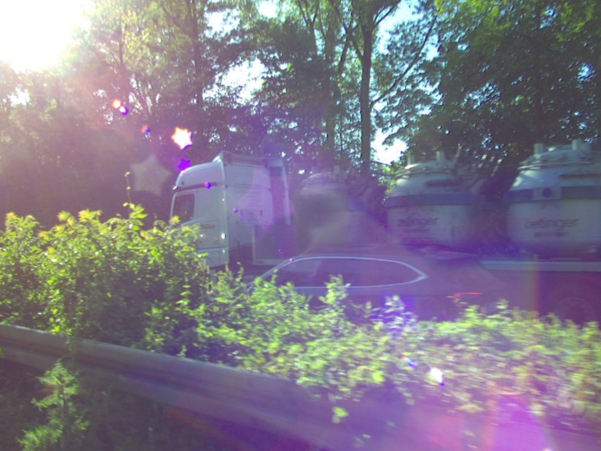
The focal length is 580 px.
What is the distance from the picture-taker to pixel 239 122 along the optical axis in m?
31.6

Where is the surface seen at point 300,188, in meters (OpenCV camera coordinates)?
(-0.01, -0.88, 14.41)

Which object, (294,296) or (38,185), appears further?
(38,185)

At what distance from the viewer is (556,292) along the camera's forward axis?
6.28m

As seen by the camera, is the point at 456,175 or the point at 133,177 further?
the point at 133,177

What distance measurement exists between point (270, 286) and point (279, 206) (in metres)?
8.42

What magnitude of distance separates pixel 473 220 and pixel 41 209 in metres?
30.8

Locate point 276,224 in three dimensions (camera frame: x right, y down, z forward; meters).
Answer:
(-0.56, -0.01, 13.24)

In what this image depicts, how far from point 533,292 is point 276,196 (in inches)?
301

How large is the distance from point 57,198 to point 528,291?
33.3 meters

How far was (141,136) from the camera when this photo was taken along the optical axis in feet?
98.3

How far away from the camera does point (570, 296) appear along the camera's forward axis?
20.2 feet

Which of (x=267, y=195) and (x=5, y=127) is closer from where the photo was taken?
(x=267, y=195)

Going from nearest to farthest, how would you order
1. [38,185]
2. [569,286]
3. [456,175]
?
[569,286], [456,175], [38,185]

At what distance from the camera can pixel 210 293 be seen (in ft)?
17.4

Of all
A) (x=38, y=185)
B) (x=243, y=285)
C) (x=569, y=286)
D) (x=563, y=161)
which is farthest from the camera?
(x=38, y=185)

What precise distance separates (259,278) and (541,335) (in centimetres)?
323

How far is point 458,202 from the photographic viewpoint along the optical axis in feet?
37.6

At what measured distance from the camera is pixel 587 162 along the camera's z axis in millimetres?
11129

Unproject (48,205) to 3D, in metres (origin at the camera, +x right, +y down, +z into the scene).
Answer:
(-15.11, -1.17, 34.07)

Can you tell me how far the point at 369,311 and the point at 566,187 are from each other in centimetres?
543

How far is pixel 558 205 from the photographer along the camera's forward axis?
10571mm

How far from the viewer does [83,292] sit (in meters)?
6.17
